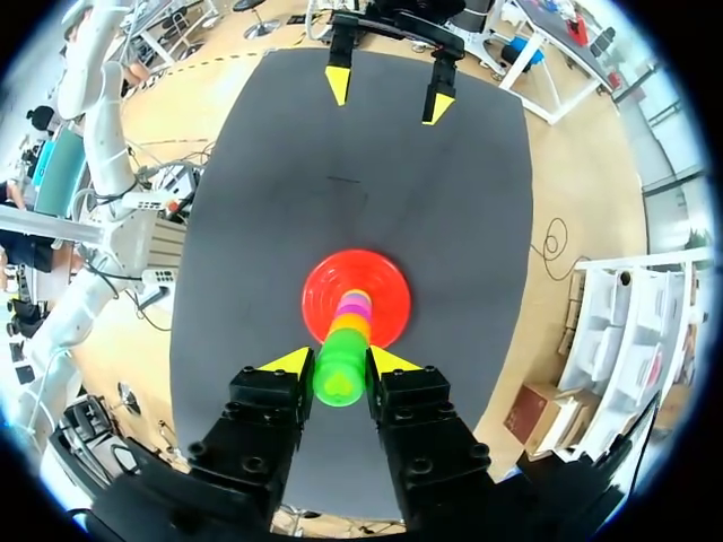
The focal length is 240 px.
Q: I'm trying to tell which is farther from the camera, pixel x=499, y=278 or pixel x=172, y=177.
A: pixel x=172, y=177
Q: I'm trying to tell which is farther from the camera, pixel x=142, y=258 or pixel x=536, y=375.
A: pixel x=536, y=375
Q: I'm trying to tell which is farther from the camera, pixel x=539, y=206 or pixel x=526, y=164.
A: pixel x=539, y=206
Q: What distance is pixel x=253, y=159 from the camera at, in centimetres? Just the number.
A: 40.3
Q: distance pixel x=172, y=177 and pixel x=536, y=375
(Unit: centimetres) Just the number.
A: 242.0
